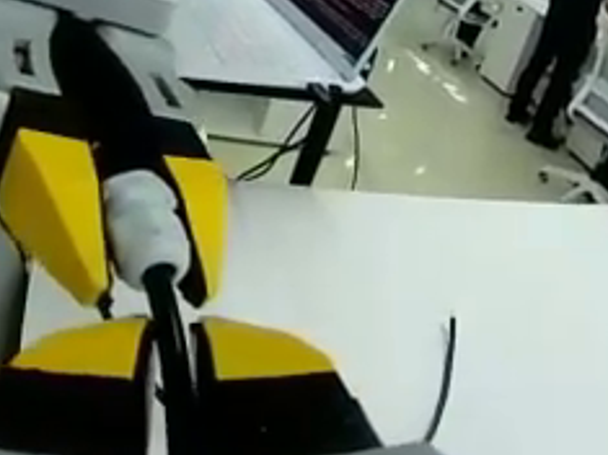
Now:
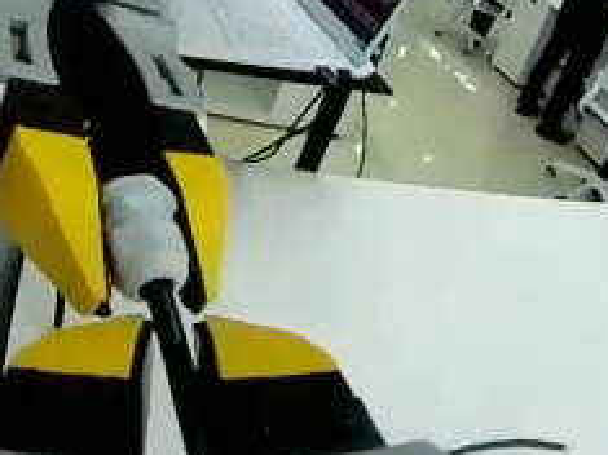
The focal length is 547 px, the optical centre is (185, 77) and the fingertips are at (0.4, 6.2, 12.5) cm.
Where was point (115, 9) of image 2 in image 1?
[113, 30]
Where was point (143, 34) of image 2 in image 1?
[141, 54]
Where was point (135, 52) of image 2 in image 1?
[134, 70]
